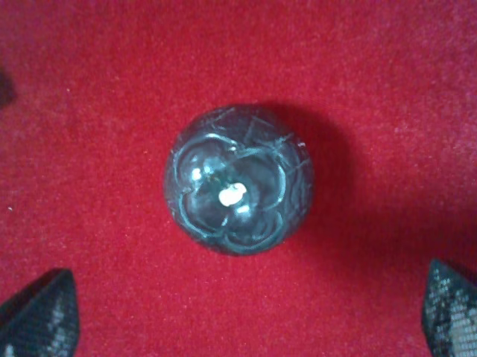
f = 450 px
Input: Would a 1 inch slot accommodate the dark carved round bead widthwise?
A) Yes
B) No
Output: B
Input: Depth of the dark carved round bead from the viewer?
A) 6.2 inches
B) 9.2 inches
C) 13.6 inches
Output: A
